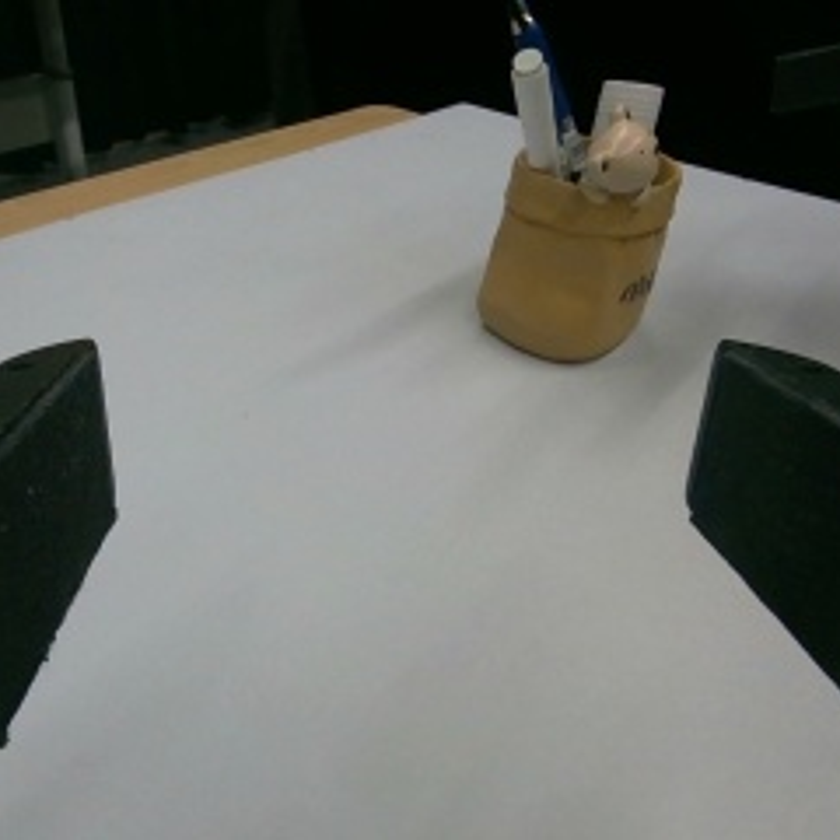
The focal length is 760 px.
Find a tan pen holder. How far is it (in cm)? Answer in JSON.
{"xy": [575, 246], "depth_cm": 31.3}
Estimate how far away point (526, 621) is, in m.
0.226
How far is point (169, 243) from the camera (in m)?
0.424
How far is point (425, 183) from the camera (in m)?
0.521
